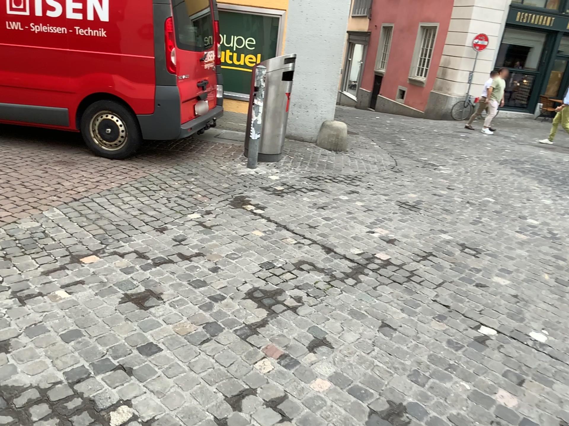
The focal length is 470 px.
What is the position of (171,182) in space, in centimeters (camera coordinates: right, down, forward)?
(-110, -32, 479)

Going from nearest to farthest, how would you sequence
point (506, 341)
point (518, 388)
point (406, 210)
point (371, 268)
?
point (518, 388)
point (506, 341)
point (371, 268)
point (406, 210)

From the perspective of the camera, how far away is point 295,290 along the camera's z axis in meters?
2.93

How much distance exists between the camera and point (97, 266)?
2.96m

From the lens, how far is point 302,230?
12.7 feet

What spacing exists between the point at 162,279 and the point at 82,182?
204 cm

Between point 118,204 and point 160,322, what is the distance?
1846 mm

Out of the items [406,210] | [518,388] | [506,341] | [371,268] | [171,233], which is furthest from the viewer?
[406,210]

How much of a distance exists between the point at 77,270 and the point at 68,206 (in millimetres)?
1151

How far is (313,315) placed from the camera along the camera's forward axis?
2680mm

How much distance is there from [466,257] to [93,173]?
357 cm

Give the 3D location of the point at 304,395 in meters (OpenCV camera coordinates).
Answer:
(0.11, 0.79, 2.05)

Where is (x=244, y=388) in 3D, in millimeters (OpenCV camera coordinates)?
(-154, 763, 2053)

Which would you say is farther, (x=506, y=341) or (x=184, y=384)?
(x=506, y=341)

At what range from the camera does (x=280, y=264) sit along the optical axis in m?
3.26

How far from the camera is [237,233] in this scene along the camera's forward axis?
371 cm

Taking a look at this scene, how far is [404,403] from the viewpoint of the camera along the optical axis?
2062 mm

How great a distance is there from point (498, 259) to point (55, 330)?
314 cm

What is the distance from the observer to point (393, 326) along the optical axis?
264 cm

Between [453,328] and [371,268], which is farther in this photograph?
[371,268]

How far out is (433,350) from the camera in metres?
2.46

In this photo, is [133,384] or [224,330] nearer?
[133,384]

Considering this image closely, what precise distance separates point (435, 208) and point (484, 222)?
1.56ft
